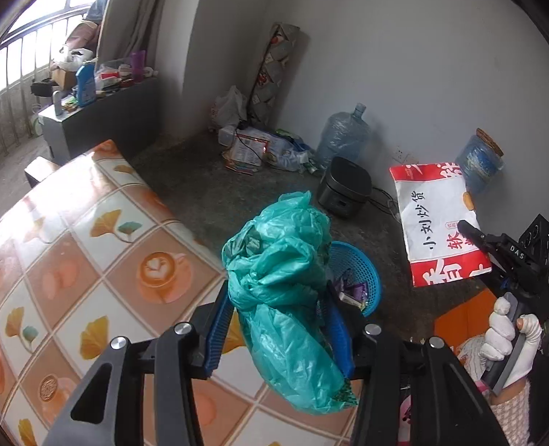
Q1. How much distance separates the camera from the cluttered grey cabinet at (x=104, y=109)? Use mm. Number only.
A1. 628

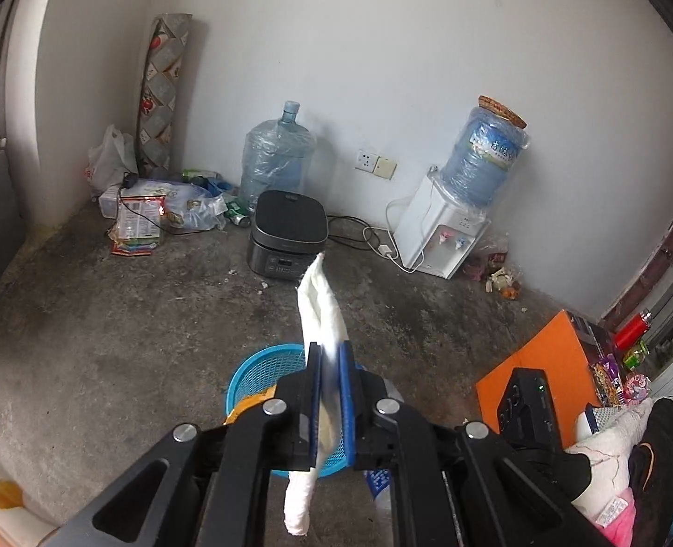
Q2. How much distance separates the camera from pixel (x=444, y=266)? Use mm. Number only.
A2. 1218

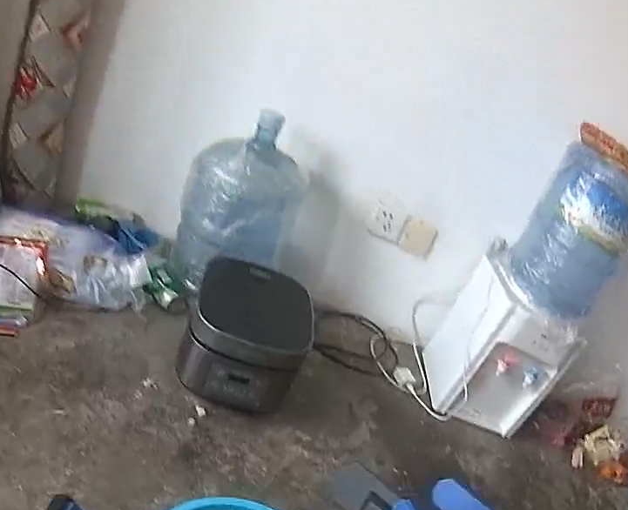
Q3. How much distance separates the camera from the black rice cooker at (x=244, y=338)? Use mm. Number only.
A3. 915

